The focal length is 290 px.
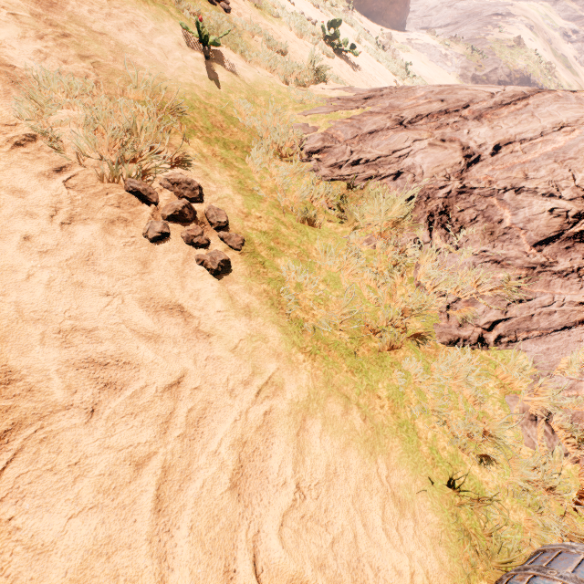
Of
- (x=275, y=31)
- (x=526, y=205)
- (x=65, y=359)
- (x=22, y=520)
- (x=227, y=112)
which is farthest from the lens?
(x=275, y=31)

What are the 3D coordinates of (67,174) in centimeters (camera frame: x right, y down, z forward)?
(-124, -65, 161)

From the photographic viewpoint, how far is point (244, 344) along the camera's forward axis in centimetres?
148

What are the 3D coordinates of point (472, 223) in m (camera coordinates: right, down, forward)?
(1.49, -0.57, 2.41)

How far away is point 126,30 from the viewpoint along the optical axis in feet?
9.37

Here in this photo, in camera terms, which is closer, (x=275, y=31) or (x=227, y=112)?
(x=227, y=112)

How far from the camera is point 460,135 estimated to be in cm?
274

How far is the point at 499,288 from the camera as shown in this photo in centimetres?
222

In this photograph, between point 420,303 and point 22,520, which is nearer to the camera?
point 22,520

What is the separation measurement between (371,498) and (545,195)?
2643 millimetres

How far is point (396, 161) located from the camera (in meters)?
2.81

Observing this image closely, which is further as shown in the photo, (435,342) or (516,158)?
(516,158)

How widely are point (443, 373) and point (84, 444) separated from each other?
6.13 ft

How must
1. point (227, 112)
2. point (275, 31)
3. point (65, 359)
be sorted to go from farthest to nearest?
1. point (275, 31)
2. point (227, 112)
3. point (65, 359)

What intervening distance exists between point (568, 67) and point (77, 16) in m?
55.1

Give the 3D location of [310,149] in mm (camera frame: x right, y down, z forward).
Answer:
(199, -1522, 3111)

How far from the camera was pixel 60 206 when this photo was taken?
1.46 metres

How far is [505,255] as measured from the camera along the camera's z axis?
7.54 ft

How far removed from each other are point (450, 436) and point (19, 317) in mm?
2158

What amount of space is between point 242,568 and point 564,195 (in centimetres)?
322

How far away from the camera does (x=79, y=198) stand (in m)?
1.54

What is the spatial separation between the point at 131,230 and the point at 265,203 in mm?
1049

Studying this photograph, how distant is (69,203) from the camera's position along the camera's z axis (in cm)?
148
